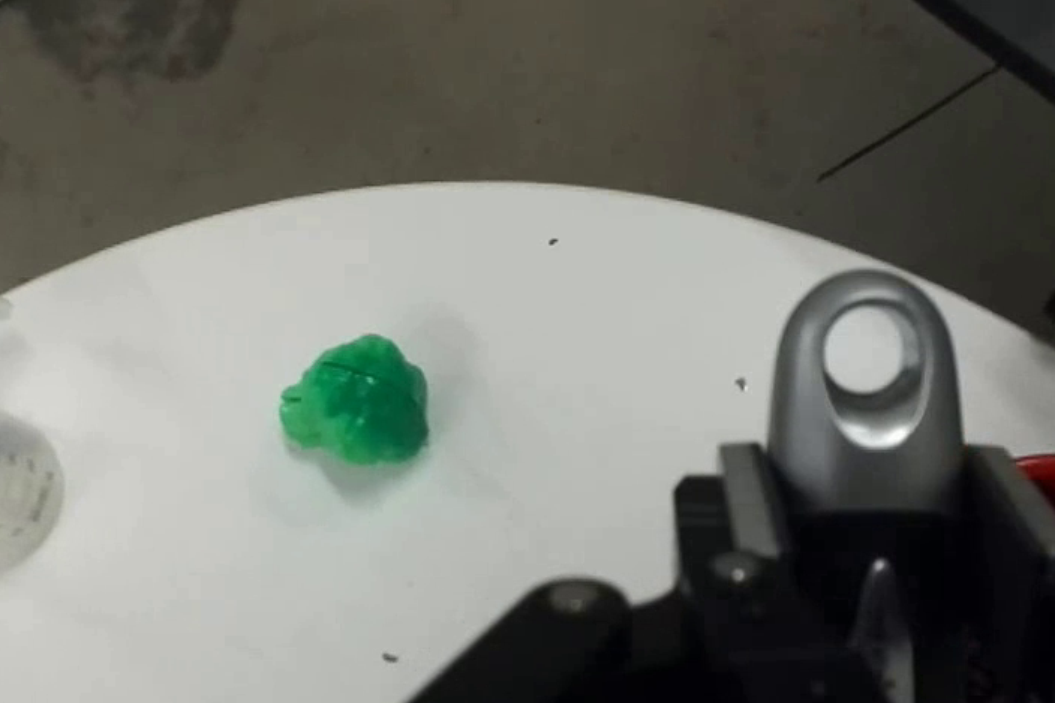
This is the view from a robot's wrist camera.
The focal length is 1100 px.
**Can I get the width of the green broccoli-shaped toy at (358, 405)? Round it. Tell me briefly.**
Probably around 0.06 metres.

